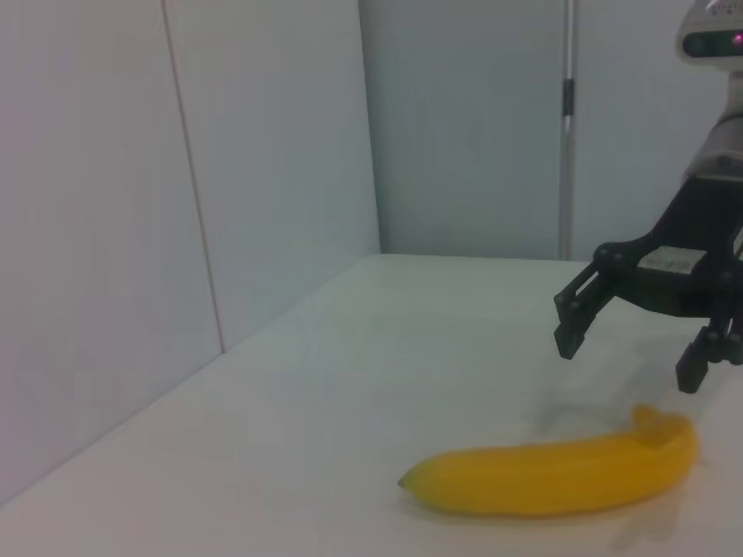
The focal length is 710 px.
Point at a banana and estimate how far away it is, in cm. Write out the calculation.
Pixel: (556, 472)
Endpoints: (426, 505), (697, 439)
Size in pixels = √((697 − 426)² + (505 − 439)²) = 279 px
Physical size ≈ 17.0 cm
Distance = focal length × physical size ÷ size in pixels = 710 × 17.0 ÷ 279 = 43.3 cm
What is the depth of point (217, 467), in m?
0.483
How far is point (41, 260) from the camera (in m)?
0.473
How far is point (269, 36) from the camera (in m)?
0.701
